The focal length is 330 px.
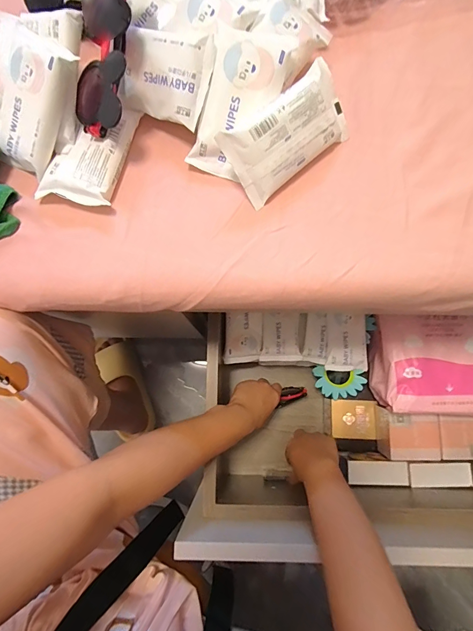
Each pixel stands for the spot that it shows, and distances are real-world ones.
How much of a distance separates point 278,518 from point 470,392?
315 millimetres

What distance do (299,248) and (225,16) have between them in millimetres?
200

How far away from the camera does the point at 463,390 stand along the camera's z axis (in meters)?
0.46

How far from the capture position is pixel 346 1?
32.6 centimetres

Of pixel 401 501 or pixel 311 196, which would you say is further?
pixel 401 501

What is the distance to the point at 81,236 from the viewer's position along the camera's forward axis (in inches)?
12.00

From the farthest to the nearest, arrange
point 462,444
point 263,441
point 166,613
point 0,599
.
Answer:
point 263,441 > point 462,444 > point 166,613 > point 0,599

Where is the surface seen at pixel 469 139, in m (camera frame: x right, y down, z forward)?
(0.212, -0.160, 0.303)

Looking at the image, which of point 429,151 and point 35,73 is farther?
point 429,151

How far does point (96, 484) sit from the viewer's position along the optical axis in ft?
0.95

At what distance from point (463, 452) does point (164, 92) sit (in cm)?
58.8

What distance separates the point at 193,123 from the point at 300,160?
3.94 inches

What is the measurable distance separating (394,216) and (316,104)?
0.382ft

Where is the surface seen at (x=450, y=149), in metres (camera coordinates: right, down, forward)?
(0.194, -0.150, 0.303)

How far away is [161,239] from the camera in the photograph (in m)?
0.30

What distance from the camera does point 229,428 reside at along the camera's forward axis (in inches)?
16.77

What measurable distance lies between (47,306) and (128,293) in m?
0.08

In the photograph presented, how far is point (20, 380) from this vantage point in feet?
1.02

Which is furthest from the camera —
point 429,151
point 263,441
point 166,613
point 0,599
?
point 263,441

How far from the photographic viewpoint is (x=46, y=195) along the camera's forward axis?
303mm

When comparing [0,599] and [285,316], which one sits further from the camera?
[285,316]

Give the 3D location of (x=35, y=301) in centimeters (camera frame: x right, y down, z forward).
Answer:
(-18.8, -1.3, 31.2)

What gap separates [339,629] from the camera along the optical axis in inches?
11.36
